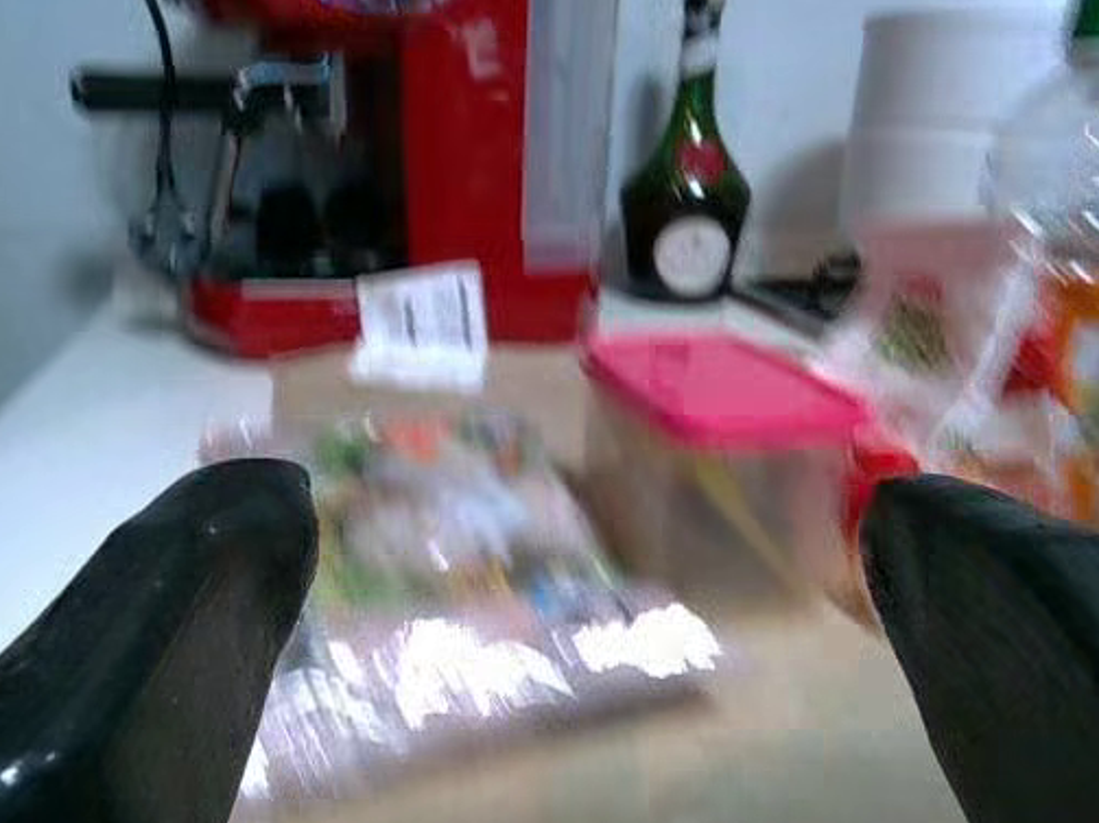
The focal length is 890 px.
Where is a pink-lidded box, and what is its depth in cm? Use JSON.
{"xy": [719, 446], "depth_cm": 23.7}
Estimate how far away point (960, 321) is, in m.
0.256
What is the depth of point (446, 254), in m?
0.512
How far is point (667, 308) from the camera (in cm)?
66.9
